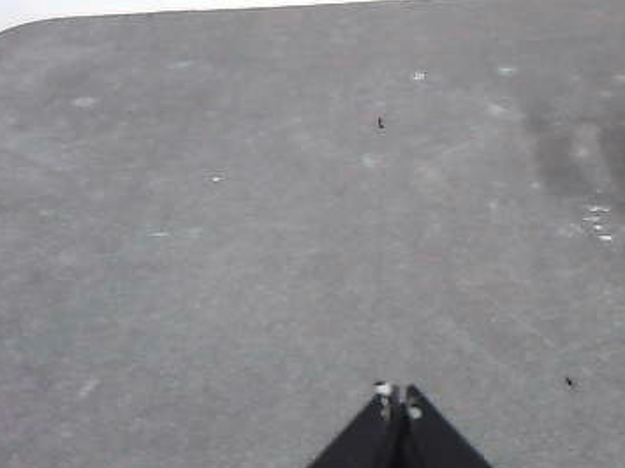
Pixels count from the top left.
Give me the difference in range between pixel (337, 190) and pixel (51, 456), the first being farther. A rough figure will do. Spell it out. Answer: six inches
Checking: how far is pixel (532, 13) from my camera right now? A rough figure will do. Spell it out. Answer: twenty-seven inches
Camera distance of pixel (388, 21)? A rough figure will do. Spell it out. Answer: twenty-seven inches
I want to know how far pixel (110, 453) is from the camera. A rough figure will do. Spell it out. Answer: twelve inches
